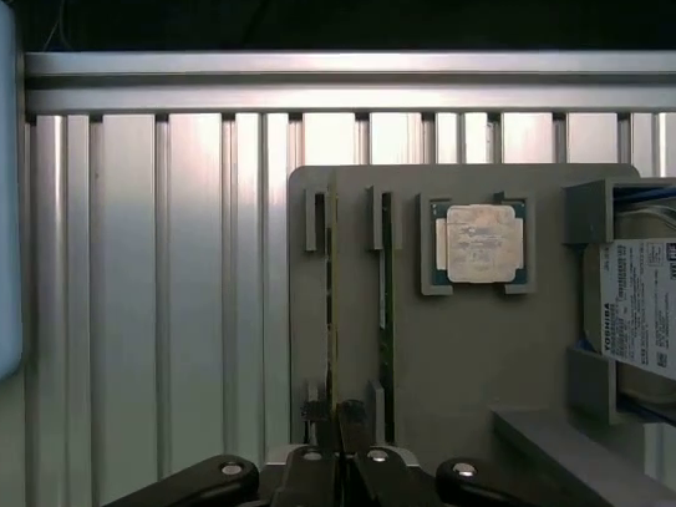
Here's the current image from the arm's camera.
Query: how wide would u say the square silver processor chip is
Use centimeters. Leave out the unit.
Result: 4.8
